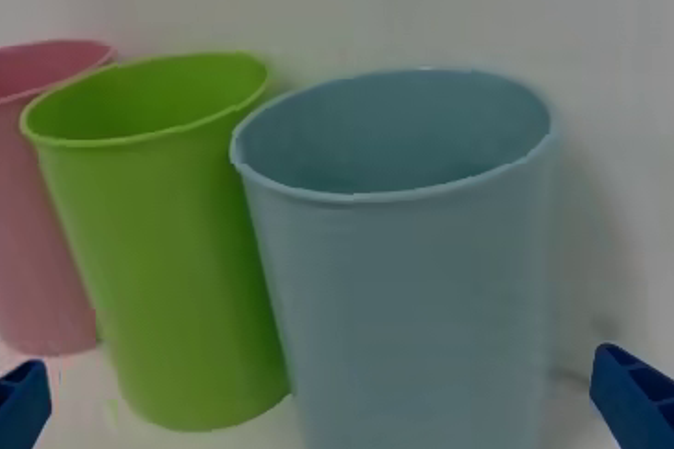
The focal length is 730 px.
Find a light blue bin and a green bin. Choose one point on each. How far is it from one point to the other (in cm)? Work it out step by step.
Light blue bin: at (407, 260), depth ~ 31.5 cm
Green bin: at (144, 186), depth ~ 40.9 cm
Gap across the image ~ 14.0 cm
Depth gap = 40.9 - 31.5 = 9.4 cm
Straight-line distance = sqrt(gap across the image**2 + depth gap**2) = sqrt(14.0**2 + 9.4**2) = 16.9 cm
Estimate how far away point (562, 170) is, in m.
0.431
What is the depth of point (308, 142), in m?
0.436
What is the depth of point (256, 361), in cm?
48.3
